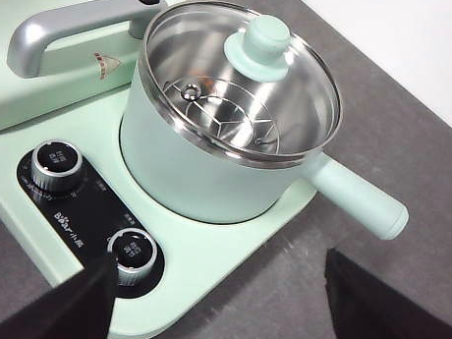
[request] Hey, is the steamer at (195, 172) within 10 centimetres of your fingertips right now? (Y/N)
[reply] N
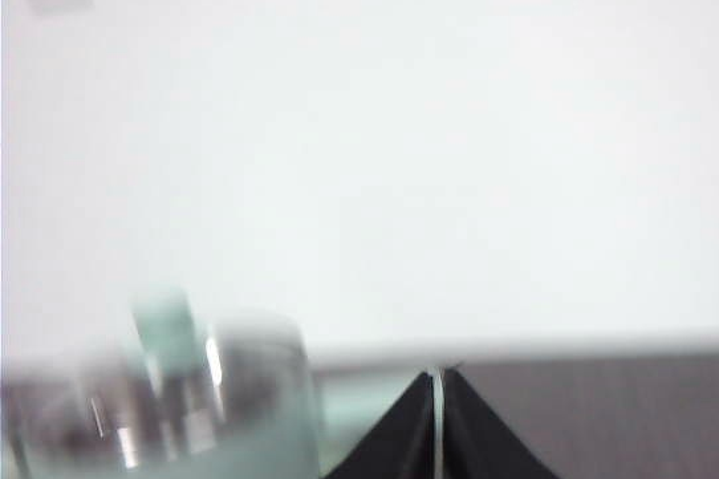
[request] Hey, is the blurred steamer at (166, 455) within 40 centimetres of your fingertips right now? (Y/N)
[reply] Y
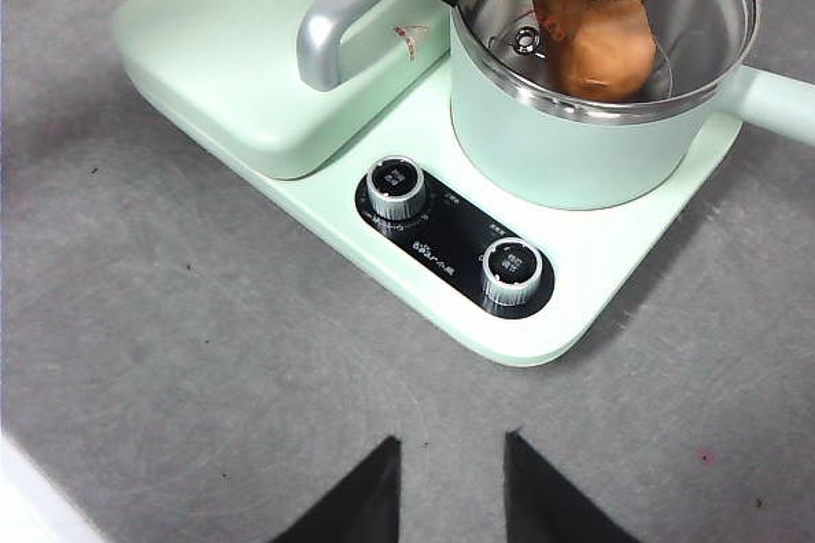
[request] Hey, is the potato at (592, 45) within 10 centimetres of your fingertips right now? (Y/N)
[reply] N
